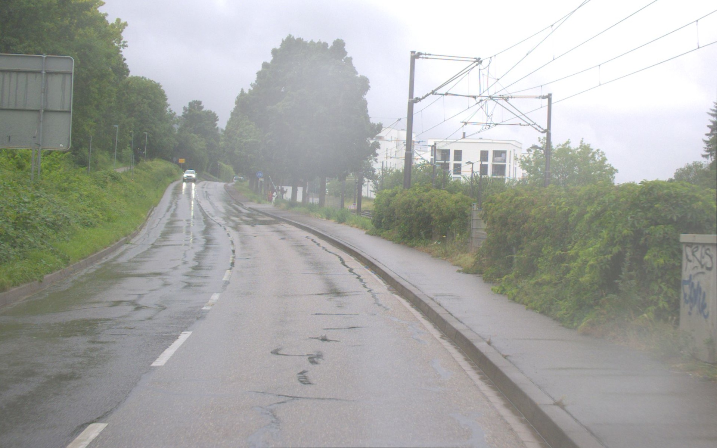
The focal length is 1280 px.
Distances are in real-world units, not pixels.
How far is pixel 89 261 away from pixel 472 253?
860cm

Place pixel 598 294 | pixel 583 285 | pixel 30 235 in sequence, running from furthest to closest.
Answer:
pixel 30 235
pixel 583 285
pixel 598 294

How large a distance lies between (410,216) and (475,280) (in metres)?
19.8

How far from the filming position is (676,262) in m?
13.0

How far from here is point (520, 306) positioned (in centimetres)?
1682

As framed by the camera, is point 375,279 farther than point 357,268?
No

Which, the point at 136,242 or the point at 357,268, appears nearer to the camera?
the point at 357,268

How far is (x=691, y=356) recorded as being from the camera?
37.2 ft

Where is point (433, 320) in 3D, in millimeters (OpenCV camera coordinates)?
(993, 1277, 16353)

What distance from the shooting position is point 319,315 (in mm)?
16825

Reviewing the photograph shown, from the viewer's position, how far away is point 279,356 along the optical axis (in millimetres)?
12582

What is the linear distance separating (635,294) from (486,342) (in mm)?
1573

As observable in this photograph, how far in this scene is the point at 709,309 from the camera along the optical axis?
11.0 meters

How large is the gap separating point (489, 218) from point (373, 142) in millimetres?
48327

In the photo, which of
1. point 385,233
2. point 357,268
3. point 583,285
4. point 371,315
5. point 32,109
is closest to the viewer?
point 583,285

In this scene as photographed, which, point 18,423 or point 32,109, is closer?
point 18,423

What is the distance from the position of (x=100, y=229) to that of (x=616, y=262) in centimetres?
2295

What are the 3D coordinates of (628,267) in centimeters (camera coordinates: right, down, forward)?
(302, 54, 1420)

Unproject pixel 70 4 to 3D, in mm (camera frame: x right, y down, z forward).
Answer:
(-16615, -12414, 74285)

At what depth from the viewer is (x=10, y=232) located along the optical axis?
73.9ft

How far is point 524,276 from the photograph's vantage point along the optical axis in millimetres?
18568

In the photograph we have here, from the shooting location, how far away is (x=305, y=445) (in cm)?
808

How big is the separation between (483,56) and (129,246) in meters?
18.4
